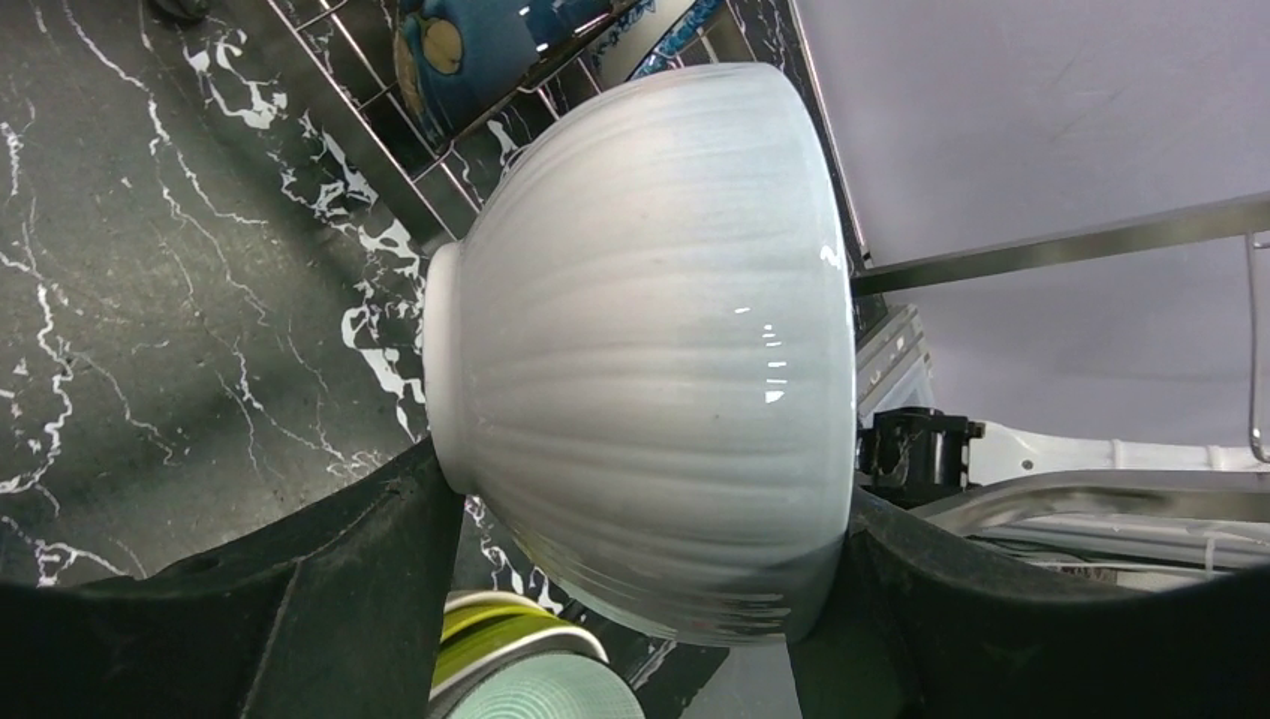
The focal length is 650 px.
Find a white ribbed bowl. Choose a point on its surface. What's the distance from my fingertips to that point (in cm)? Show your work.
Where the fingertips would meet: pixel (613, 443), depth: about 14.9 cm
White ribbed bowl: pixel (641, 345), depth: about 8.8 cm
Ahead = object depth - fingertip depth = 8.8 - 14.9 = -6.1 cm
Right of the fingertips: about 0.5 cm
Down from the fingertips: about -2.0 cm
Straight-line distance = sqrt(ahead^2 + right^2 + down^2) = sqrt((-6.1)^2 + 0.5^2 + (-2.0)^2) = 6.4 cm
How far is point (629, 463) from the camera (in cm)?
9.0
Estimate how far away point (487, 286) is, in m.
0.105
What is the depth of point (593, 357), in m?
0.091
